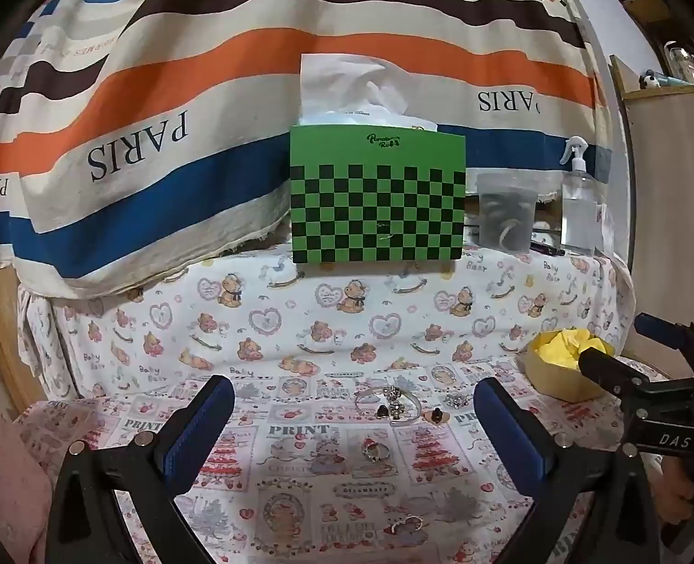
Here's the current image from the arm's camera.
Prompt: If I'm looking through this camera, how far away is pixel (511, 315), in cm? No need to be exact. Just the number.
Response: 33

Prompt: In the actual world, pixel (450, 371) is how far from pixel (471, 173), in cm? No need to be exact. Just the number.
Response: 29

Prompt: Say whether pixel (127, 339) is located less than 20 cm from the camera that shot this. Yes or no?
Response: no

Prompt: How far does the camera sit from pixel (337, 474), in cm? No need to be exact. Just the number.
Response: 18

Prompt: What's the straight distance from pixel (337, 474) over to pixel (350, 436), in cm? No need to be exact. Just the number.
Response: 5

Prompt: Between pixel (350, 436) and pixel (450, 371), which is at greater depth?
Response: pixel (450, 371)

